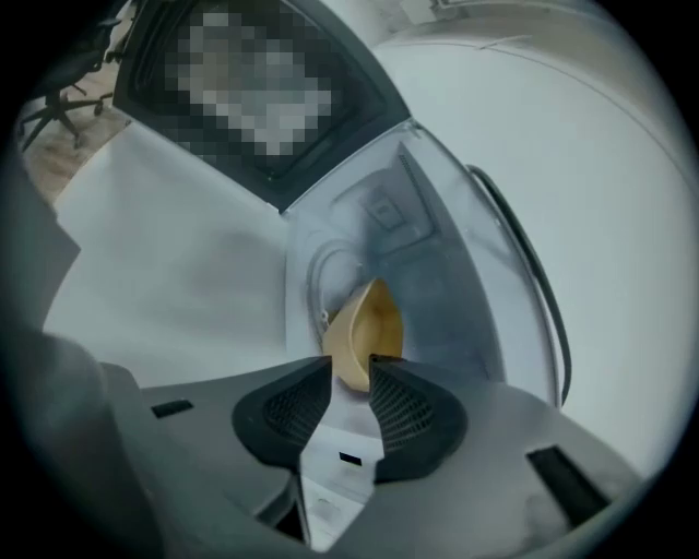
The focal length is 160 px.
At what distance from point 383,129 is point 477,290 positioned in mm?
211

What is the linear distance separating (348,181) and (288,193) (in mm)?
99

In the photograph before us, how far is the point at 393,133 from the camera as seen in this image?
0.17 m

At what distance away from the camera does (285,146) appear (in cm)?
18.7

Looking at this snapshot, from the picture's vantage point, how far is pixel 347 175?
8.64 inches

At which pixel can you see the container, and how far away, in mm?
[366, 328], 311 mm

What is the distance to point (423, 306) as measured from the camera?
0.39 meters

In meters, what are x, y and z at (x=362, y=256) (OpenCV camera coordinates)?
(0.029, -0.050, 0.384)

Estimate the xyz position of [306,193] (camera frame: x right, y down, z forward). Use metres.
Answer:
(-0.070, -0.135, 0.245)

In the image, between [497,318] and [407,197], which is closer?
[497,318]

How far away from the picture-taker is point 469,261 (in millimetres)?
109

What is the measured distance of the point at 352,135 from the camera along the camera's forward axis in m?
0.17

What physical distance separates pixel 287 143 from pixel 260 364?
0.29m

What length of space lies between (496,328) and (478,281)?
0.113 ft

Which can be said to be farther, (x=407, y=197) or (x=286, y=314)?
(x=407, y=197)

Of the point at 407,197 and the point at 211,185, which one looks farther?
the point at 407,197

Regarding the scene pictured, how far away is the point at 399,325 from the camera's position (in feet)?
1.08

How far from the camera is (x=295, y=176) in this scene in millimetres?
217
